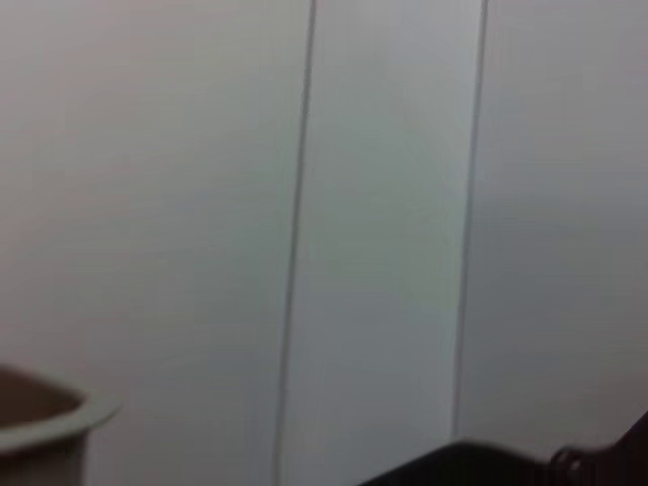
Query: I need to know: is the point at 568,224 nearer the camera than the point at 193,93 is? (Y/N)
Result: N.
Query: Could you check which is nearer to the camera, the point at 412,404 or the point at 22,231?
Result: The point at 22,231.
Query: Say the depth of the point at 303,303. Answer in cm.
Result: Around 57.5 cm.
Query: Let me know the depth of the point at 527,255. Answer in cm.
Result: Around 81.9 cm.
Query: Estimate depth: the point at 532,61. Answer in cm.
Result: Around 84.5 cm.
